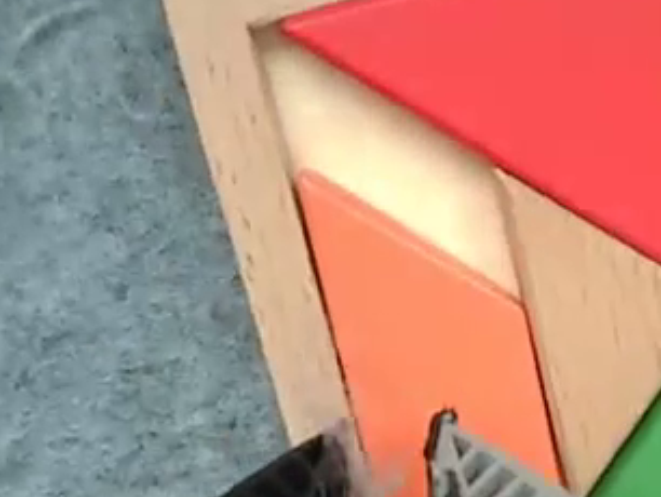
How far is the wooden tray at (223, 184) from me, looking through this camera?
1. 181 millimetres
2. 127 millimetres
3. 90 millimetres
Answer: 2
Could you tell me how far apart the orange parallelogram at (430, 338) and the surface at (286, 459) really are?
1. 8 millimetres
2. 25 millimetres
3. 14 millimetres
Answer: 2
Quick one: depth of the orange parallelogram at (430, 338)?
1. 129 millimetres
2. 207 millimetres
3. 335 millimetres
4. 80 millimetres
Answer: 1
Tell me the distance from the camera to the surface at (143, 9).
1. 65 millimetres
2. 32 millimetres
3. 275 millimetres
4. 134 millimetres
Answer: 4
